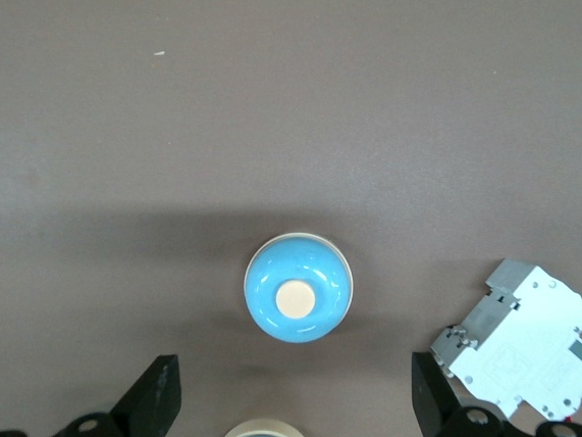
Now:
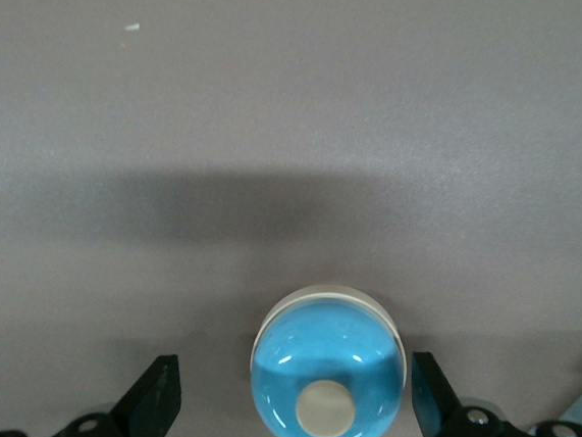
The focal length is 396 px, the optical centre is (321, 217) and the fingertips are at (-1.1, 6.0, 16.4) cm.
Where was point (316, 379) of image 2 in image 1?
[288, 280]
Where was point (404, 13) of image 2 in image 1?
[347, 45]
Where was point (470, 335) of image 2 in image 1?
[398, 266]
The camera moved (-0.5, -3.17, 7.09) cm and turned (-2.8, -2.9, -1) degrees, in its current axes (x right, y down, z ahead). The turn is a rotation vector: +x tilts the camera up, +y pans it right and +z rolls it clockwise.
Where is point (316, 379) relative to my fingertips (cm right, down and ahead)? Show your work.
In image 1: (288, 280)
Lens distortion: small
With the camera's turn undone = (288, 280) rotated by (2.8, 2.9, 1) degrees = (307, 260)
Parallax in y = 260 - 379 = -119 px
Pixels from centre = 260 - 217 = 43 px
Depth = (focal length * move down - pixels from centre * move ahead) / parallax = (396 * (-3.17) - 43 * 7.09) / (-119) = (-1255.32 - 304.87) / (-119) = -1560.19 / (-119) = 13.1 cm
Right of the camera = (x - centre x) * depth / focal length = (316 - 321) * 13.1 / 396 = -0.2 cm
Down from the camera = (y - centre y) * depth / focal length = (379 - 217) * 13.1 / 396 = 5.4 cm
From the fingertips = (right, down, depth) - fingertips = (-0.2, 5.4, 13.1) - (-1.1, 6.0, 16.4) = (0.9, -0.6, -3.3) cm
Between the fingers? maybe
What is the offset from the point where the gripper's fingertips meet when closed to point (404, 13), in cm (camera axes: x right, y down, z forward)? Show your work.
In image 1: (347, 45)
Lens distortion: small
With the camera's turn undone = (347, 45) rotated by (2.8, 2.9, 1) degrees = (371, 21)
Parallax in x = 371 - 404 = -33 px
Pixels from centre = 371 - 321 = 50 px
Depth = (focal length * move right - pixels from centre * move ahead) / parallax = (396 * (-0.5) - 50 * 7.09) / (-33) = (-198 - 354.5) / (-33) = -552.5 / (-33) = 16.7 cm
Right of the camera = (x - centre x) * depth / focal length = (404 - 321) * 16.7 / 396 = 3.5 cm
Down from the camera = (y - centre y) * depth / focal length = (13 - 217) * 16.7 / 396 = -8.6 cm
From the fingertips = (right, down, depth) - fingertips = (3.5, -8.6, 16.7) - (-1.1, 6.0, 16.4) = (4.6, -14.6, 0.3) cm
Between the fingers? no
